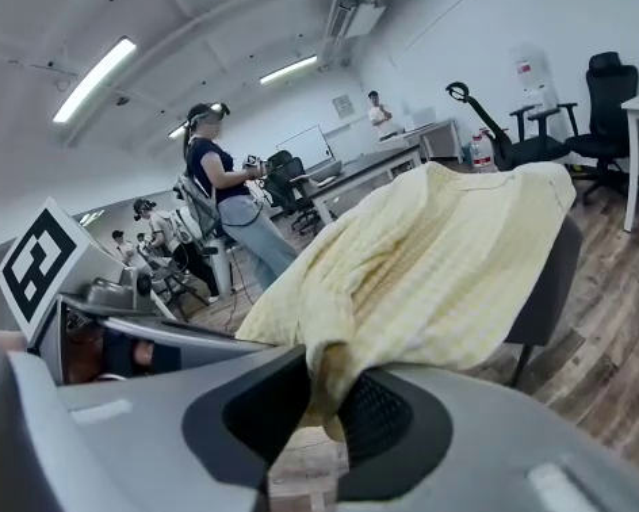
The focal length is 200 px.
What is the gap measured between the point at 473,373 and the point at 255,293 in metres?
1.940

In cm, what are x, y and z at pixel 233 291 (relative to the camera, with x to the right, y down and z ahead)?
(-104.5, 44.1, 238.2)

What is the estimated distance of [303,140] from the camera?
14.761 ft

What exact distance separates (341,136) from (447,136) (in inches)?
107.55

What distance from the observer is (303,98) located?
4.151 metres

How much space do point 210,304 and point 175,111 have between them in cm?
407.7

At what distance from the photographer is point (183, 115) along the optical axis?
349.9 cm

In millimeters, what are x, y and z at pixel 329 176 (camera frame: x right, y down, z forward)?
(73, -583, 1437)

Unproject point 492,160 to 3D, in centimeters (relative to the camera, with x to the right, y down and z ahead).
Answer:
(193.9, -105.6, 173.3)

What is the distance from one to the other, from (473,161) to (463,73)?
121.5 centimetres

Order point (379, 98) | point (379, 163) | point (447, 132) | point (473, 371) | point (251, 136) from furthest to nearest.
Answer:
point (251, 136) → point (379, 98) → point (447, 132) → point (379, 163) → point (473, 371)

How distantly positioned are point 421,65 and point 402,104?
1029 mm

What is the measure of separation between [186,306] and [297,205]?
220.7 centimetres

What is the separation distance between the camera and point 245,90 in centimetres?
381.7

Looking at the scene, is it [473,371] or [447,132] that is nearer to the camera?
[473,371]

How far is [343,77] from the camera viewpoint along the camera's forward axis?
4073mm

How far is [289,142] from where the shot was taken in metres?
4.475

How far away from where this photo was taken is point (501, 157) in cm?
110.8

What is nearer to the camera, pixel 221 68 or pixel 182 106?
pixel 221 68

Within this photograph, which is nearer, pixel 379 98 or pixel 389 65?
pixel 389 65

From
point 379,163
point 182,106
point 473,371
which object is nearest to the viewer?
point 473,371

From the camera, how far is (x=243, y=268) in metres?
2.978

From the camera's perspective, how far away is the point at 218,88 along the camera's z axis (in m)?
3.290
